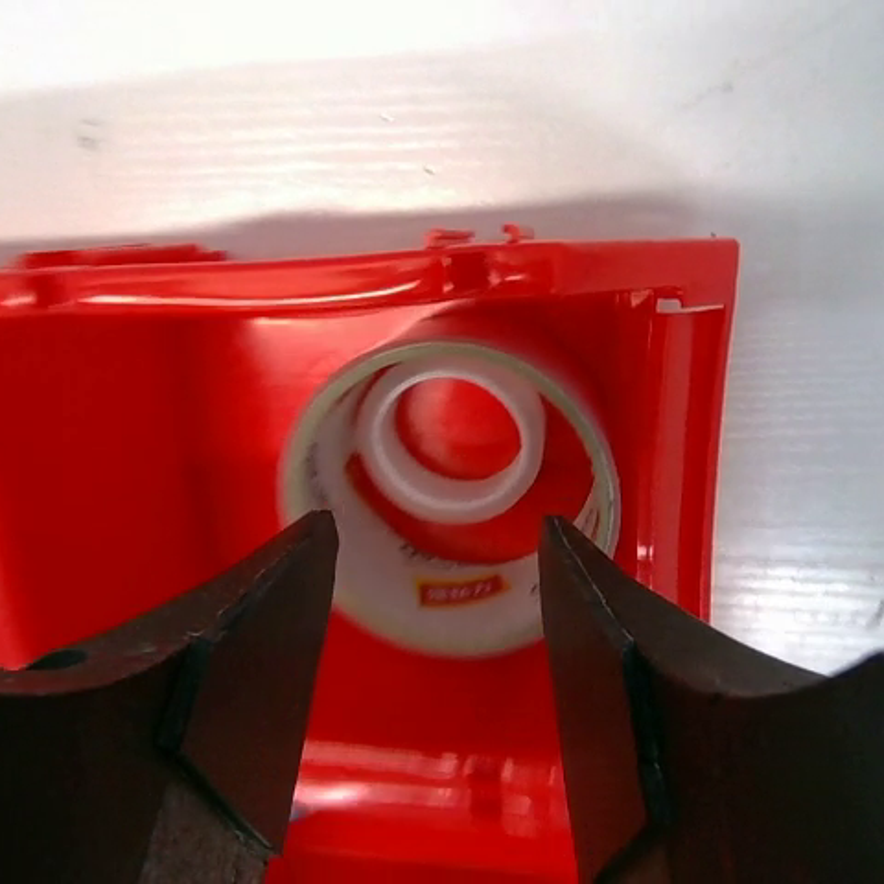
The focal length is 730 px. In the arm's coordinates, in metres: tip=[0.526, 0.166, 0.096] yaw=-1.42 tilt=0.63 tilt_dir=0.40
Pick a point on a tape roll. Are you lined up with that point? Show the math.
Tape roll: pixel (431, 603)
Where the gripper would land if lowered vertically: (485, 440)
Offset right in the image ≈ -0.010 m
Offset up in the image ≈ -0.038 m
Image right, in the arm's axes = (cos(yaw), sin(yaw)) = (cos(-1.42), sin(-1.42)) = (0.150, -0.989)
Image up, in the arm's axes = (-sin(yaw), cos(yaw)) = (0.989, 0.150)
Move = offset right × image right + offset up × image up = -0.010 × (0.150, -0.989) + (-0.038) × (0.989, 0.150) = (-0.039, 0.004) m
New position = tip + move = (0.526, 0.166) + (-0.039, 0.004) = (0.487, 0.170) m
Distance to move = √((-0.039)² + 0.004²) = 0.039 m
Lined up (within 0.02 m)? 0.039 ≥ 0.02, so no
